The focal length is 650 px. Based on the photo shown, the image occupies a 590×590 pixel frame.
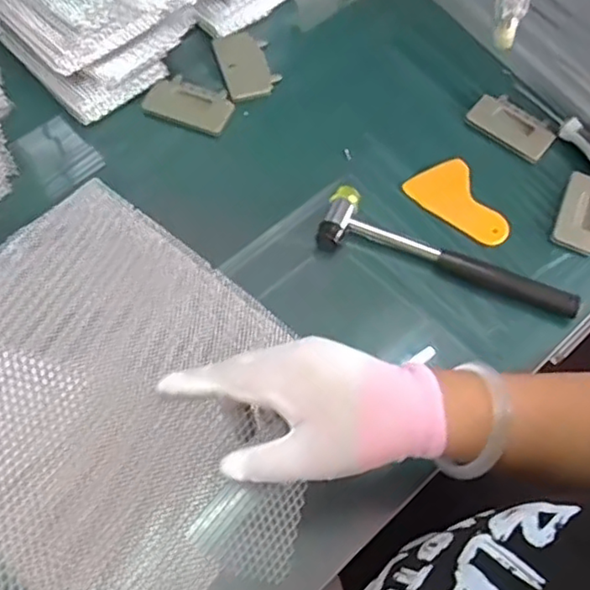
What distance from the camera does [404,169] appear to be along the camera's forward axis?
0.948 meters

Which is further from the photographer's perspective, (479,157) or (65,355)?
(479,157)

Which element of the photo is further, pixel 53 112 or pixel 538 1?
pixel 53 112

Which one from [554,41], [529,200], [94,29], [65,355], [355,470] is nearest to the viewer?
[355,470]

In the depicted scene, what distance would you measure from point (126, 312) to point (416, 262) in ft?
0.877

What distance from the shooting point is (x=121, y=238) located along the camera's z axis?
0.582 meters

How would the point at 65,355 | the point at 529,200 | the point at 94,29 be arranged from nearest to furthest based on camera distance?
1. the point at 65,355
2. the point at 94,29
3. the point at 529,200

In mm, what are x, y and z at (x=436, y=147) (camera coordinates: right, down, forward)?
(192, -199, 878)

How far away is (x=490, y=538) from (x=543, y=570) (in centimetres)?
3.1

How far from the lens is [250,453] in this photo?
389 millimetres

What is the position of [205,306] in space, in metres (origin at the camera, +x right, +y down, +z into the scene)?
(-0.076, 0.010, 0.547)

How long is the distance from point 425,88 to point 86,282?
507mm

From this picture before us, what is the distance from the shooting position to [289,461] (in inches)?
15.01

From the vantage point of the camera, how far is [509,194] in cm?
82.1

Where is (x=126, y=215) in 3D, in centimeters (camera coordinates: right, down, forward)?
(-15.3, -7.2, 59.3)

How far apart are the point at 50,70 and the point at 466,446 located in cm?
52.5

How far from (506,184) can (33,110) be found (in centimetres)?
55.7

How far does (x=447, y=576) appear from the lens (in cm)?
31.6

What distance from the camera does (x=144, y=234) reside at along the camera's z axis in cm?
58.1

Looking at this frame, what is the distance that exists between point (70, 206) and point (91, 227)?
0.040 meters

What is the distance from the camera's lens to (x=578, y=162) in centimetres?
66.0

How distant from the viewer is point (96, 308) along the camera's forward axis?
55.5 centimetres

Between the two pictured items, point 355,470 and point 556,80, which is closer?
point 355,470
